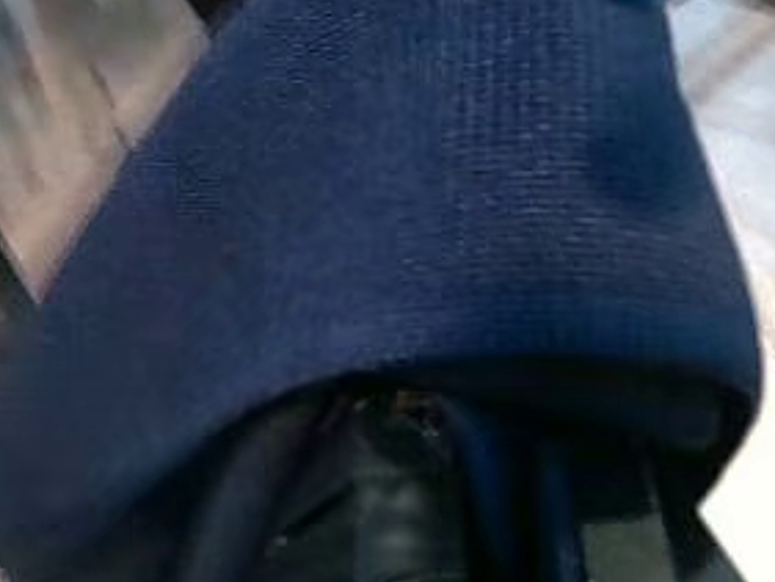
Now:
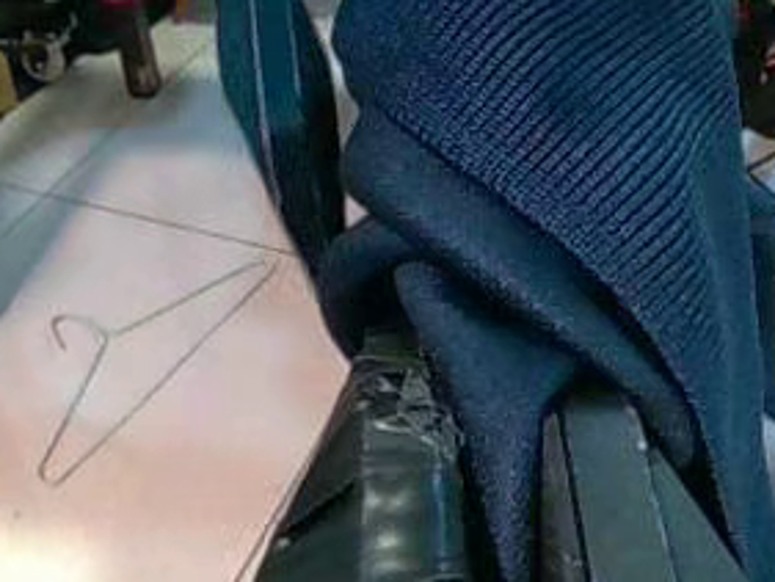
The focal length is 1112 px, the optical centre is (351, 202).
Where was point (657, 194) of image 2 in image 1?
moved
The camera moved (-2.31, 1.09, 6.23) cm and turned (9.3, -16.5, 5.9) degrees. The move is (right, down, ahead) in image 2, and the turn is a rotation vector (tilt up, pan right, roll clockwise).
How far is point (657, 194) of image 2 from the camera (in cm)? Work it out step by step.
In image 1: it moved, so can't triangulate
Depth by eye ~ 8.6 cm
